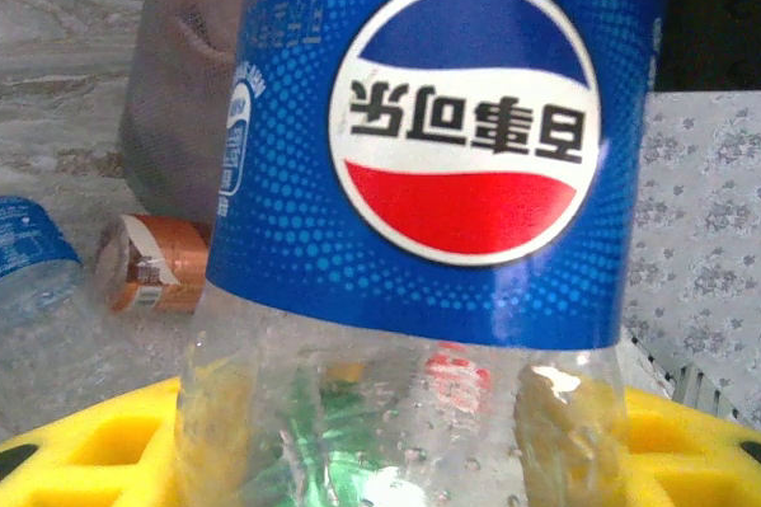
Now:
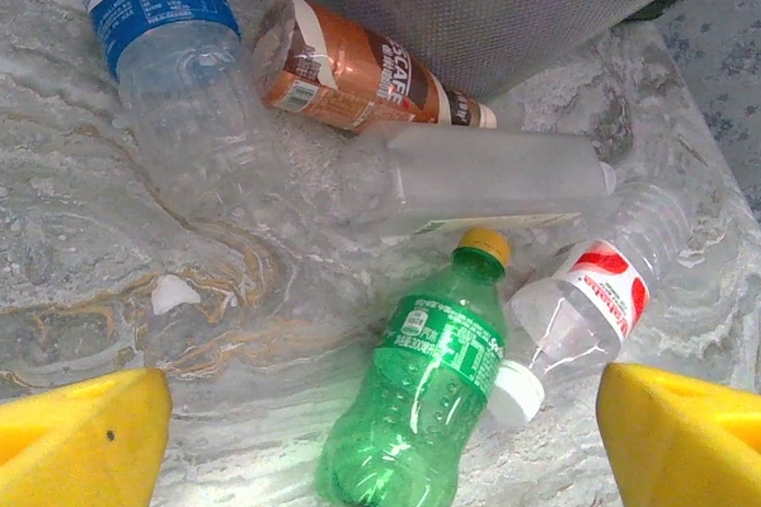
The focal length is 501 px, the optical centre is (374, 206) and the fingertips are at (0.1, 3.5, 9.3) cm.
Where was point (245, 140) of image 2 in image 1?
[100, 359]
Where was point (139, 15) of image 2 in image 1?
out of view
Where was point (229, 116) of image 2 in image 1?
[79, 341]
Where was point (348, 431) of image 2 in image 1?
out of view
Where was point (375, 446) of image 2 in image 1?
out of view
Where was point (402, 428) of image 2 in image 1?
out of view
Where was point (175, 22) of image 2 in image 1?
[14, 271]
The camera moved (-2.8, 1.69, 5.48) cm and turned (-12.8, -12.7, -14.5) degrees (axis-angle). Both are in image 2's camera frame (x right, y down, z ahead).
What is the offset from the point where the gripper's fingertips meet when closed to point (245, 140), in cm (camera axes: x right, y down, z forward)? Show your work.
In image 1: (100, 359)
Lens distortion: small
Corrected for the turn = (100, 359) rotated by (12.8, 12.7, 14.5) degrees = (223, 184)
Shift in y = 184 - 140 = 44 px
Pixels from centre = 184 - 206 = -22 px
Depth = (focal length * move down - pixels from centre * move ahead) / shift = (501 * 1.69 - (-22) * 5.48) / 44 = (846.69 - (-120.56)) / 44 = 967.25 / 44 = 22.0 cm
Right of the camera = (x - centre x) * depth / focal length = (245 - 374) * 22.0 / 501 = -5.7 cm
Down from the camera = (y - centre y) * depth / focal length = (140 - 206) * 22.0 / 501 = -2.9 cm
Offset = (right, down, depth) - fingertips = (-5.7, -2.9, 22.0) - (0.1, 3.5, 9.3) = (-5.8, -6.4, 12.7) cm
Between the fingers? no
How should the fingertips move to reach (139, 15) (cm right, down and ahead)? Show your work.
In image 1: out of view, so can't triangulate
Depth by eye ≈ 21.2 cm
Right of the camera ≈ -10.1 cm
Down from the camera ≈ -8.2 cm
Offset = (right, down, depth) - fingertips = (-10.1, -8.2, 21.2) - (0.1, 3.5, 9.3) = (-10.2, -11.7, 11.9) cm
Between the fingers? no
